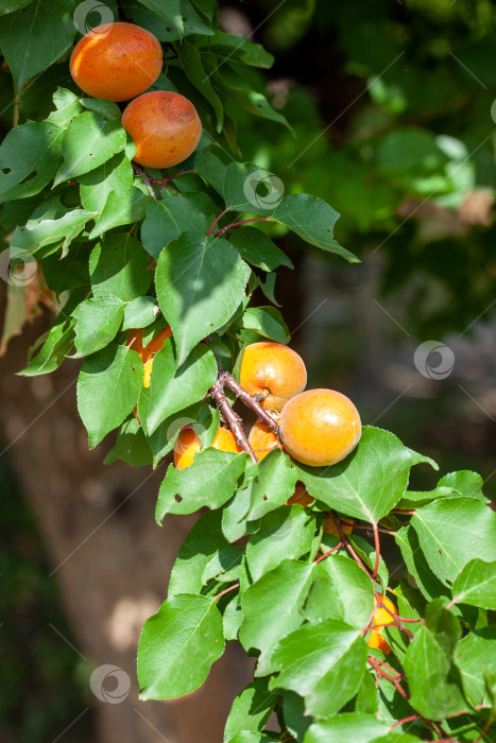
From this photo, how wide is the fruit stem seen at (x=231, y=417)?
6 mm
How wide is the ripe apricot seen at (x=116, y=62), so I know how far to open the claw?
41 mm
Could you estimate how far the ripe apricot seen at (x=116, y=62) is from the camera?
552 mm
